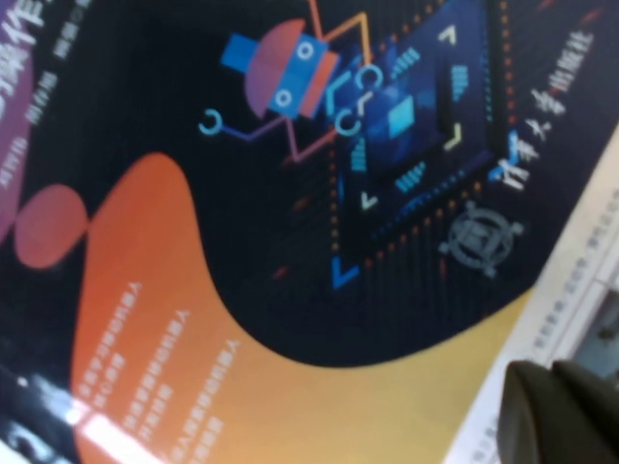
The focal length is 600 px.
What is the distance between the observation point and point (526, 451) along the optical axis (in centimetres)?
9.9

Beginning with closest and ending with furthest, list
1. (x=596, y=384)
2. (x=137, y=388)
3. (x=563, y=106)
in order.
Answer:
1. (x=596, y=384)
2. (x=563, y=106)
3. (x=137, y=388)

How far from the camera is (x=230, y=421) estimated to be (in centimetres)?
16.6

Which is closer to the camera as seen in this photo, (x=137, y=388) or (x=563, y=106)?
(x=563, y=106)

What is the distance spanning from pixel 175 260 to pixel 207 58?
6.0 cm

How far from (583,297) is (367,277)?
2.06 inches

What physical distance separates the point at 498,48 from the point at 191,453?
13.7 cm

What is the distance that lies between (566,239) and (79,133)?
14.4 cm

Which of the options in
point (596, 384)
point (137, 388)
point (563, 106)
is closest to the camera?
point (596, 384)

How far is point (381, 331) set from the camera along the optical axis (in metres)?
0.156

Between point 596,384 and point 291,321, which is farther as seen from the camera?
point 291,321

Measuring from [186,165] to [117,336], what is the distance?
5.5 centimetres

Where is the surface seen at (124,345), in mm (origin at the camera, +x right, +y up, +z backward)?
(-55, -34, -177)

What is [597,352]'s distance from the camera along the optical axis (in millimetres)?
142

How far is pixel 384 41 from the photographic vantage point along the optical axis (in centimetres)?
16.2

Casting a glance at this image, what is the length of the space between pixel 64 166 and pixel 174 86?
0.044m

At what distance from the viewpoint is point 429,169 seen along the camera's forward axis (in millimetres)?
157

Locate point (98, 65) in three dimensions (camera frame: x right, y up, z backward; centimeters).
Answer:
(-6.5, 5.2, -18.8)

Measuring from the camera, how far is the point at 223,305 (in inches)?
6.68

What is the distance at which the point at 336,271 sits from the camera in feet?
0.529

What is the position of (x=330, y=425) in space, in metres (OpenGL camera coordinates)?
(0.006, -0.051, -0.158)

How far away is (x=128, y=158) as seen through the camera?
0.182m
